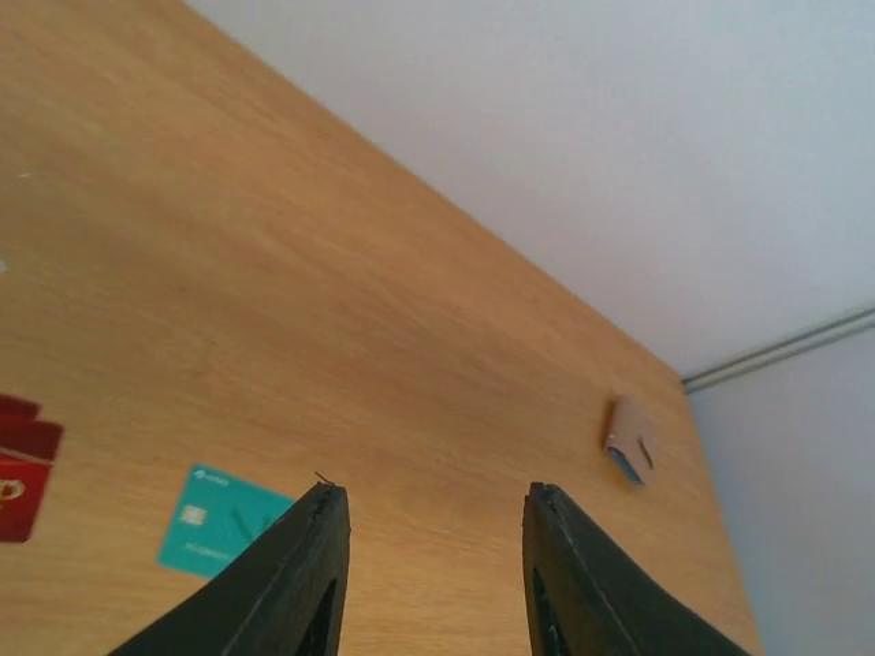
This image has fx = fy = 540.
sideways and vertical correction to aim the gripper at the teal card at (x=219, y=521) (millimeters)?
119 millimeters to the left, then 151 millimeters down.

Could you estimate how far the teal card at (x=219, y=521) is from the camera (millimeters)?
About 289 millimeters.

